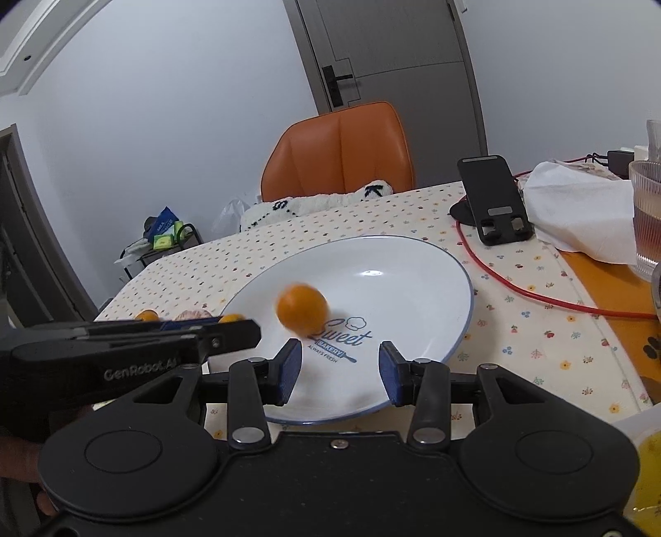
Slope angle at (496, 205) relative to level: 38°
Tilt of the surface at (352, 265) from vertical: 48°
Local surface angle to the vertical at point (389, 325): 85°
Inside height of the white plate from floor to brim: 3 cm
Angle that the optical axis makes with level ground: 28°
